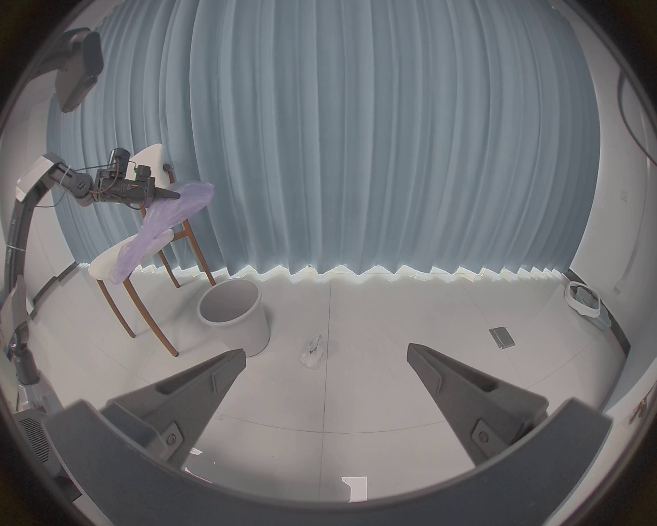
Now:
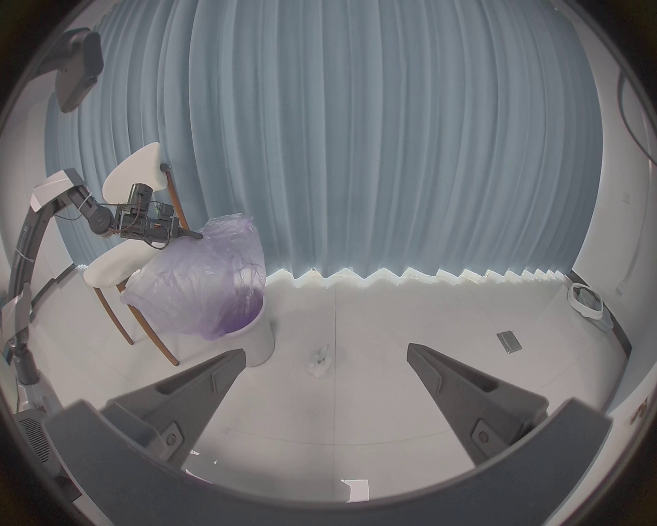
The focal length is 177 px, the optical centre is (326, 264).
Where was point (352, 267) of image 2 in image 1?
[347, 264]
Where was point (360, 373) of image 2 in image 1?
[351, 364]
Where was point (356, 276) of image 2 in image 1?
[350, 272]
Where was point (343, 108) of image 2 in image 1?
[337, 111]
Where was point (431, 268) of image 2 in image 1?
[425, 266]
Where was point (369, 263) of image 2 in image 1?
[363, 260]
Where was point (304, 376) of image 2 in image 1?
[297, 367]
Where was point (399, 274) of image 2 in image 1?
[393, 271]
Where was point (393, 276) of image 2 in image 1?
[387, 273]
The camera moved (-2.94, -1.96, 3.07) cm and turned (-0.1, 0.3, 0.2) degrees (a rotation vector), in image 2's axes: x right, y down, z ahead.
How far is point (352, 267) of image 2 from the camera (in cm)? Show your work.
Same point in image 1: (347, 264)
Lens distortion: small
With the camera's turn undone = (347, 264) rotated by (0.1, -0.3, -0.2) degrees = (346, 264)
Parallax in x = 346 - 352 = -6 px, too small to triangulate
Depth by eye ≈ 97.1 cm
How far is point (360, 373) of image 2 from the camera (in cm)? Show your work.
Same point in image 1: (351, 364)
Lens distortion: too large to triangulate
Depth by eye ≈ 54.8 cm
